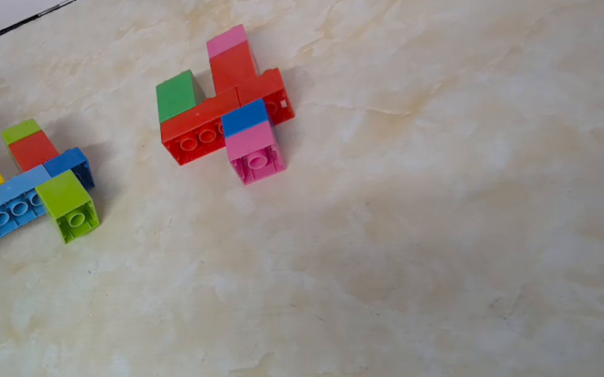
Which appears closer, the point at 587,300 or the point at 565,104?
the point at 587,300

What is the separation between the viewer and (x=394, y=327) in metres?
0.235

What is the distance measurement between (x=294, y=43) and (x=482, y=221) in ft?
0.621

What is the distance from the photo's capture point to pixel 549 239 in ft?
0.794

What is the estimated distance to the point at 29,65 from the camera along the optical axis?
0.449 m

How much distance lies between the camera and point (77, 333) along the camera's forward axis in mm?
270

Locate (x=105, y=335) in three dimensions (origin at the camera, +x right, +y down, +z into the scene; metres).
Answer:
(-0.140, 0.099, 0.265)

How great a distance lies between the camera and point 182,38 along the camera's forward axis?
39.3cm

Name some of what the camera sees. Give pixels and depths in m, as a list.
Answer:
- light-blue long brick (11, 208): 0.283 m

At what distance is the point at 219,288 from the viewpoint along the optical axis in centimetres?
26.5

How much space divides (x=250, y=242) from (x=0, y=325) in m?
0.226

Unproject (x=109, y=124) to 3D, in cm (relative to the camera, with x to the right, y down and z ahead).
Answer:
(-18.3, -5.8, 36.5)

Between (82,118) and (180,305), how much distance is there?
22.8cm

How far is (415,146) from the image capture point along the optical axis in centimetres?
28.3

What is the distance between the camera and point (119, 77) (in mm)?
392

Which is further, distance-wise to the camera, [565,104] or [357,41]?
[357,41]

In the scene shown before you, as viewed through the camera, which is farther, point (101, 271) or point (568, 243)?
point (101, 271)

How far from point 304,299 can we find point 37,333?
0.694 feet
